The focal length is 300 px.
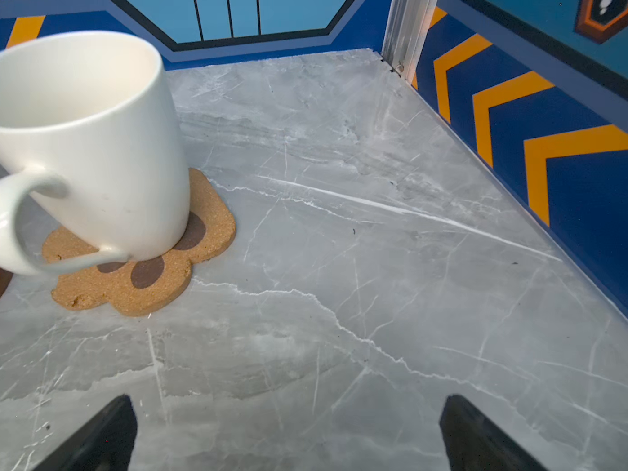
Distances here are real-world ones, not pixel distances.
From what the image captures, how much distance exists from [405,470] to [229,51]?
43.9 centimetres

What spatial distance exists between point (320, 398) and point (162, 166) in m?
0.138

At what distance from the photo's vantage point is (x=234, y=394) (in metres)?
0.156

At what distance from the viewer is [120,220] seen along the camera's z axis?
0.146 metres

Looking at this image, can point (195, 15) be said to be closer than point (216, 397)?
No

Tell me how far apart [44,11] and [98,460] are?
0.429m

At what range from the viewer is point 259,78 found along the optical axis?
0.354 meters

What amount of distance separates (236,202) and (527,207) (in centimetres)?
29.2

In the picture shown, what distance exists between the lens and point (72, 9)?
0.313 m

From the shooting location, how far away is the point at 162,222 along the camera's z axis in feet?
0.548

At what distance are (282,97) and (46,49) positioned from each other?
0.218m

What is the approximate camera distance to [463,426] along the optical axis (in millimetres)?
86

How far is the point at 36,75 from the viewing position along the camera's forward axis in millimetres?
143

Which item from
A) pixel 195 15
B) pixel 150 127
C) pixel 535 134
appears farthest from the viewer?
pixel 195 15

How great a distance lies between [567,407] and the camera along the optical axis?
166mm

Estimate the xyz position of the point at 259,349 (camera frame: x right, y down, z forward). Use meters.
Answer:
(-0.032, 0.061, 0.171)

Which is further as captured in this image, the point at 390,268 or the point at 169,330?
the point at 390,268

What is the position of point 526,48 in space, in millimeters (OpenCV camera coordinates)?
(196, -161, 298)

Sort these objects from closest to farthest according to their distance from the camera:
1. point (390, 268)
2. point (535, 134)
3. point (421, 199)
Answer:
point (390, 268) → point (421, 199) → point (535, 134)

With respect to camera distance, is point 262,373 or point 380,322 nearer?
point 262,373

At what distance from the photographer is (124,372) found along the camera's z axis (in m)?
0.158

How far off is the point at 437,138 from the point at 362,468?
0.873 feet

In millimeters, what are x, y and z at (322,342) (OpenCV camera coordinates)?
(4, 59, 177)
